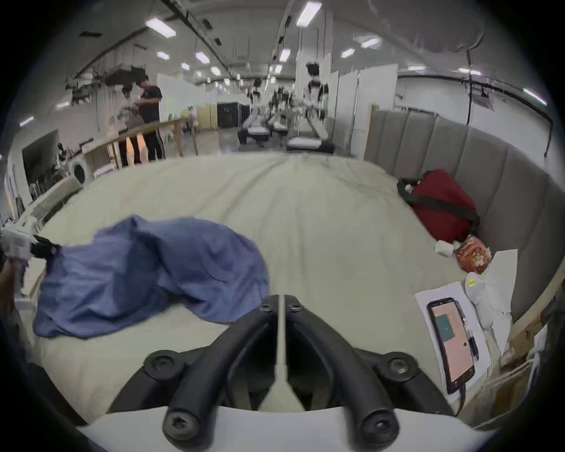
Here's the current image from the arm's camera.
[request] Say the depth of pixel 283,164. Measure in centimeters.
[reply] roughly 70.6 centimeters
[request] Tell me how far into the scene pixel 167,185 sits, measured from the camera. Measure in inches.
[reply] roughly 19.8 inches
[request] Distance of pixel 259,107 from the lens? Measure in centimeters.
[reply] roughly 296.2 centimeters
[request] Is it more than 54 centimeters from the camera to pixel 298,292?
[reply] no
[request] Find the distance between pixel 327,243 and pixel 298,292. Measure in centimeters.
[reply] roughly 12.1 centimeters
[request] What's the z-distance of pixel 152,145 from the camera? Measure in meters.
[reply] roughly 1.895 meters
